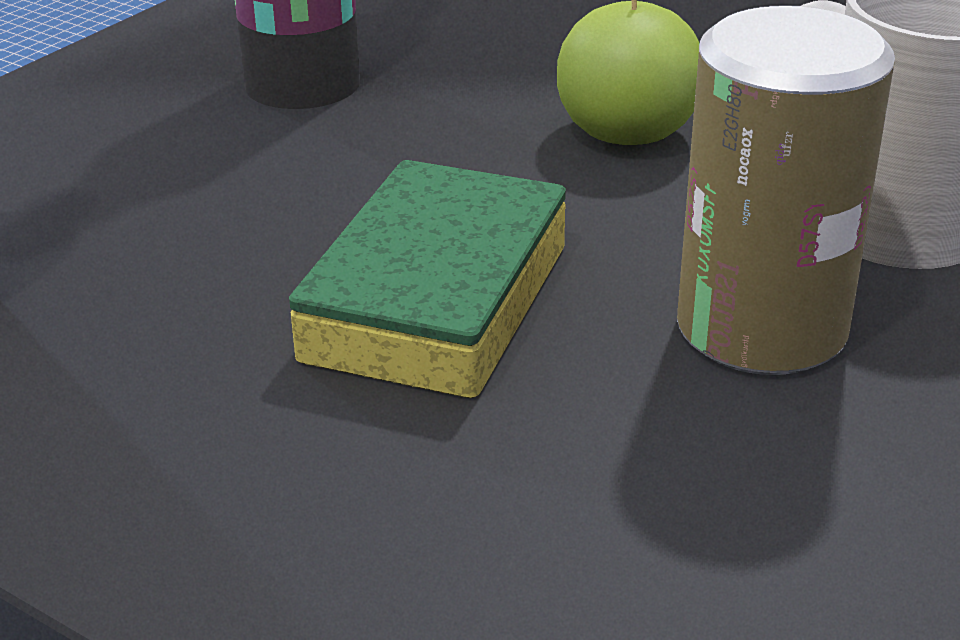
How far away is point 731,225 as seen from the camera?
1.649 ft

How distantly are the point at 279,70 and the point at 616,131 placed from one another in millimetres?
174

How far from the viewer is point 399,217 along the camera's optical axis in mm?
574

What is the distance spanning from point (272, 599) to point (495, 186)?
0.717 feet

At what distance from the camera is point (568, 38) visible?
26.34 inches

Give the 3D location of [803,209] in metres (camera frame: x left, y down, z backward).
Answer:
(-0.111, -0.038, -0.490)

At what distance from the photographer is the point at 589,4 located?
0.831 metres

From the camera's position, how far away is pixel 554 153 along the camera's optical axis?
2.236 feet

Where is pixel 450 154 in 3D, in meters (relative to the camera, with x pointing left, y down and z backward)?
(0.014, -0.079, -0.682)

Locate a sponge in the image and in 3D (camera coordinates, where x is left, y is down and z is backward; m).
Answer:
(430, 278), at (0.019, -0.016, -0.537)

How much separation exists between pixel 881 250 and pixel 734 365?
0.346 feet

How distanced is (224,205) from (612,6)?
0.201 metres

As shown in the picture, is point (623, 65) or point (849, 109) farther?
point (623, 65)

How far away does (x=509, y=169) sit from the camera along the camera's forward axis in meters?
0.669

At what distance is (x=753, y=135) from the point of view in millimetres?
480

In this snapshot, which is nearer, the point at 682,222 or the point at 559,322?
the point at 559,322

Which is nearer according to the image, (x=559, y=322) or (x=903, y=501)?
(x=903, y=501)

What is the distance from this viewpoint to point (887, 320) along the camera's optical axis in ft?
1.851
